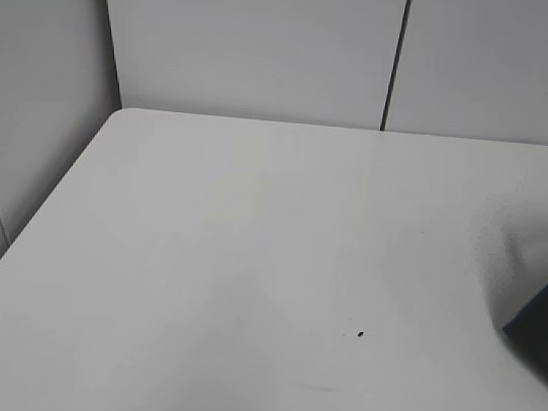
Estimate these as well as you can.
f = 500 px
Tell me the distance from the camera to the spot at (x=130, y=206). Write numbers in words.
fifty-three centimetres
Where in the image can you see the side wall?
(x=14, y=125)
